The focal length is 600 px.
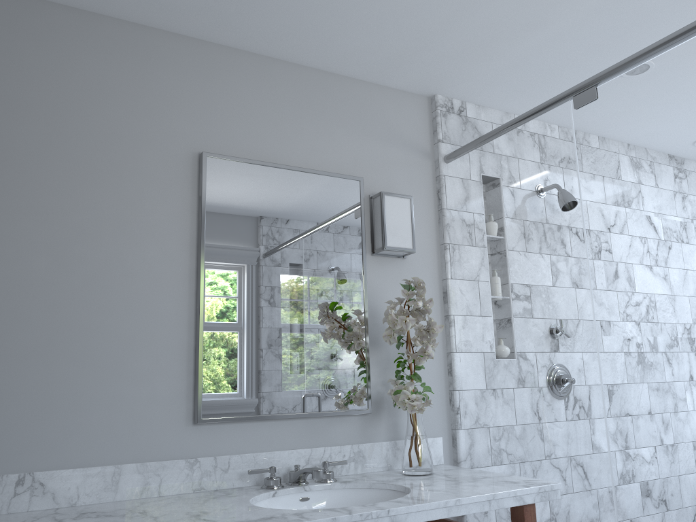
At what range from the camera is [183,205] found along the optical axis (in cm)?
219

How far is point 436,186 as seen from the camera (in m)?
2.80

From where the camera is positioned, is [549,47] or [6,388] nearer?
[6,388]

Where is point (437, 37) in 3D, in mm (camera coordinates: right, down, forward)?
(353, -885, 2382)

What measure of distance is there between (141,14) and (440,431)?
2.01m

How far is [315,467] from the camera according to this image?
2224 mm

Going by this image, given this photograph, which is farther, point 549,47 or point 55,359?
point 549,47

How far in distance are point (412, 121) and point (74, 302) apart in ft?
5.43

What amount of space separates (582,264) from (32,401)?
486cm

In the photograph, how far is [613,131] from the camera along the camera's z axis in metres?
6.19

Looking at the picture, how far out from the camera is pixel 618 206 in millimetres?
5835

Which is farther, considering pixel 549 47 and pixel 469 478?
pixel 549 47

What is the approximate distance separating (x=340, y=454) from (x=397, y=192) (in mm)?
1138

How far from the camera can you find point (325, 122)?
256 cm

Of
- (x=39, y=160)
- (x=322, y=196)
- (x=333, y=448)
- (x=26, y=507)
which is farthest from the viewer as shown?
(x=322, y=196)

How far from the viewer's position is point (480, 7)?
7.22 feet

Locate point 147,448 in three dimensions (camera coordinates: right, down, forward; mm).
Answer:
(-657, 615, 1972)

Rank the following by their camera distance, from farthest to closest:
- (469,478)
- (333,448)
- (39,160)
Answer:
(333,448) → (469,478) → (39,160)

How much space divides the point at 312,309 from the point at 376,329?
12.2 inches

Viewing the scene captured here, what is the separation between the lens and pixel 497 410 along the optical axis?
506cm

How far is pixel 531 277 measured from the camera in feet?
18.5

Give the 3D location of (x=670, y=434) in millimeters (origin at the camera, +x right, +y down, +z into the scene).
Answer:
(2463, 1326, 4604)

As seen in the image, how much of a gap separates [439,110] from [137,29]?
1364 millimetres
